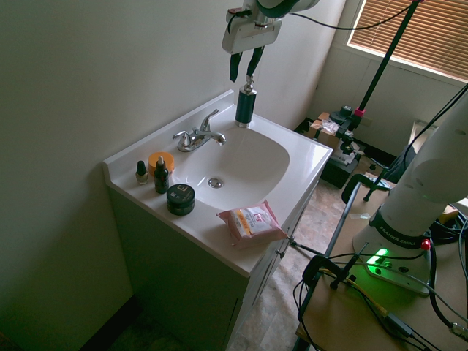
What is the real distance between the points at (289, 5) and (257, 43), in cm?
22.4
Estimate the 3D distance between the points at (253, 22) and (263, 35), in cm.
7.2
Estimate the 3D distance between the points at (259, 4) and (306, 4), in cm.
11.0
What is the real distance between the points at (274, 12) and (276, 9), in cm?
1.0
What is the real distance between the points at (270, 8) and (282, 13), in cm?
2.6
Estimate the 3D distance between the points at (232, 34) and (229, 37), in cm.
1.1
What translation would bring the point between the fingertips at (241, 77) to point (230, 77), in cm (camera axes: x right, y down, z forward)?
-3.3, 1.3, -3.2
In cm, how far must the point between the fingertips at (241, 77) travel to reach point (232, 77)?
5.0
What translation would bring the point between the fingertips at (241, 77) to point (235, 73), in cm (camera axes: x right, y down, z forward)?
-1.8, 0.8, -5.4
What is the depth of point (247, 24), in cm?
71.2
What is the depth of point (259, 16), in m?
0.708
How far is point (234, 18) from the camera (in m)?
0.689
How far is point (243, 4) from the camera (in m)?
0.717
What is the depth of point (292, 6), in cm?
57.8
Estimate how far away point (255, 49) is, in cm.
84.3
